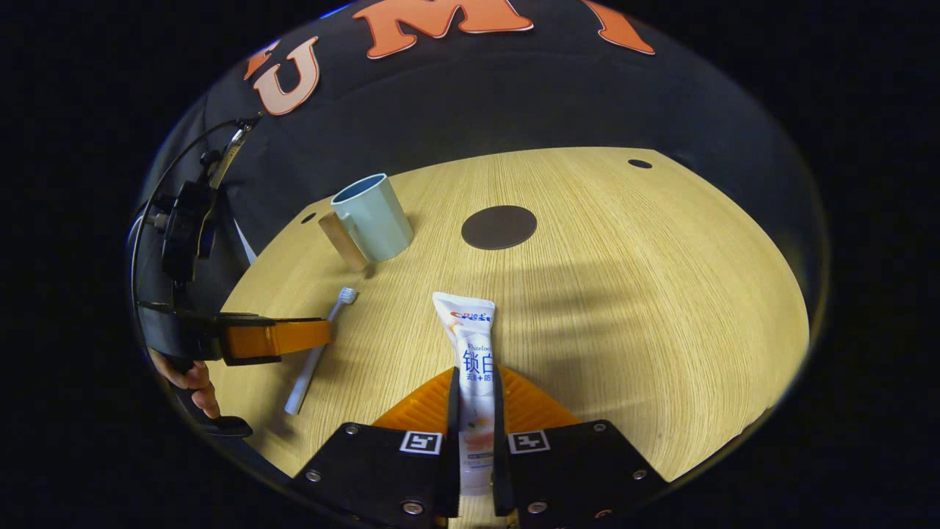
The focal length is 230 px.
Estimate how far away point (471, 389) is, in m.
0.12
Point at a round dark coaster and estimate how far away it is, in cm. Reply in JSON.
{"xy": [497, 228], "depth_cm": 26.7}
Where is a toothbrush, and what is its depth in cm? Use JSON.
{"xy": [347, 294], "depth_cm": 23.0}
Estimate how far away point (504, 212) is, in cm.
28.9
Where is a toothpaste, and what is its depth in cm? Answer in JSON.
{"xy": [465, 313], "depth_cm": 15.9}
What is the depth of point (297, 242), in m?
0.42
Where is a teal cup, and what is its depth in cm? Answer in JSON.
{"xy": [367, 206], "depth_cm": 21.7}
